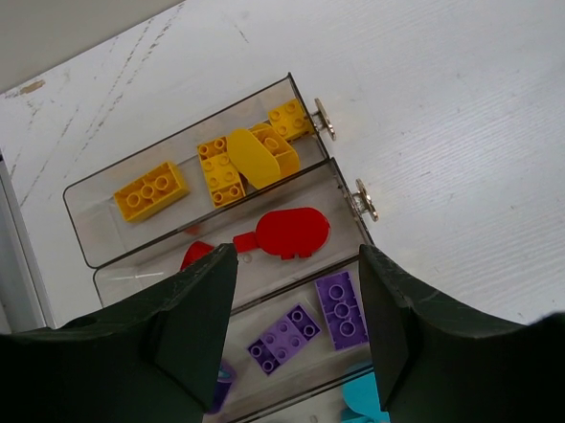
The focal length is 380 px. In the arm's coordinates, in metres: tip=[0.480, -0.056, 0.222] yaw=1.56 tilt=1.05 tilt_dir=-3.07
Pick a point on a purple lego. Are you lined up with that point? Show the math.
Purple lego: pixel (335, 289)
Where the gripper would land if lowered straight down: (332, 261)
Offset right in the picture ≈ 0.004 m
Offset up in the picture ≈ -0.024 m
Picture right, in the arm's axes = (cos(yaw), sin(yaw)) = (cos(1.56), sin(1.56)) = (0.011, 1.000)
Picture up, in the arm's axes = (-sin(yaw), cos(yaw)) = (-1.000, 0.011)
Move = offset right × picture right + offset up × picture up = 0.004 × (0.011, 1.000) + (-0.024) × (-1.000, 0.011) = (0.024, 0.004) m
New position = tip + move = (0.480, -0.056) + (0.024, 0.004) = (0.504, -0.052) m
Distance to move = √(0.024² + 0.004²) = 0.024 m
Lined up (within 0.02 m)? 0.024 ≥ 0.02, so no
